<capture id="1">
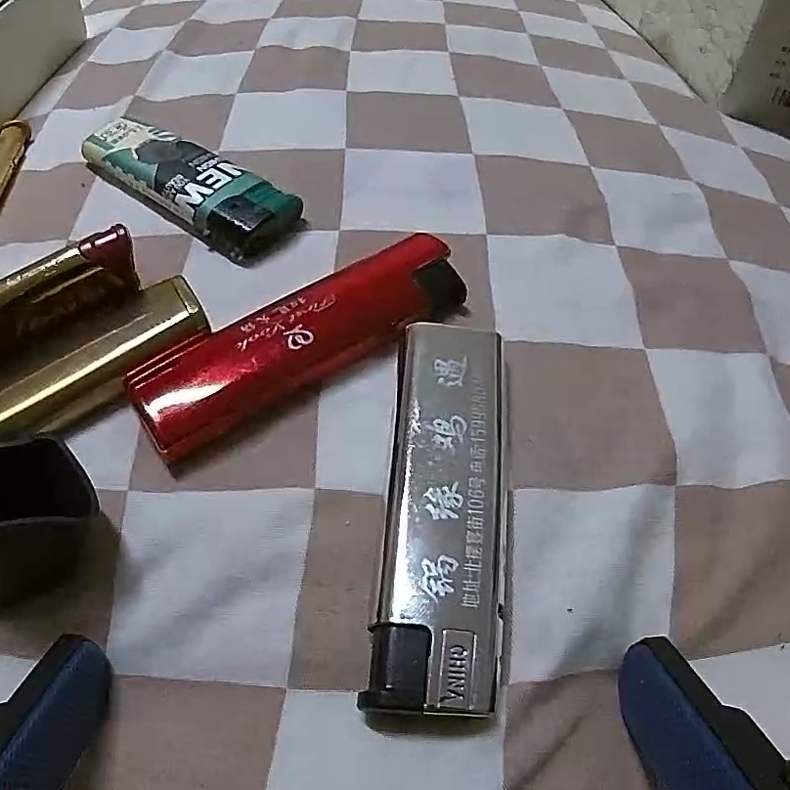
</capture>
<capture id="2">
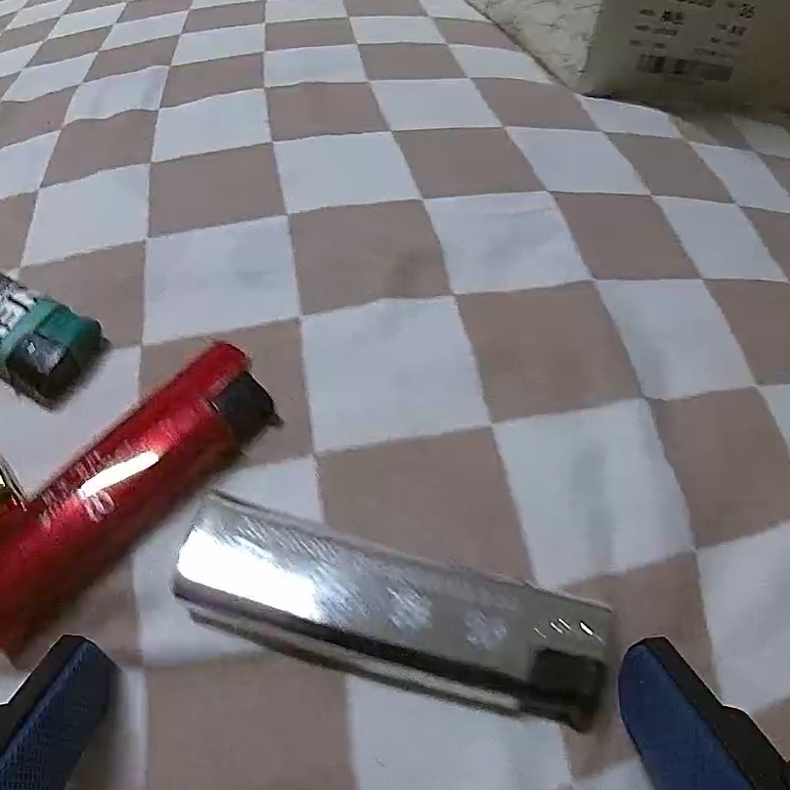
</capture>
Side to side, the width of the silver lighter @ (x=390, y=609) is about 0.02 m.
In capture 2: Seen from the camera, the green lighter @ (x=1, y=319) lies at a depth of 0.13 m.
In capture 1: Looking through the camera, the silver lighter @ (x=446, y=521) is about 0.11 m away.
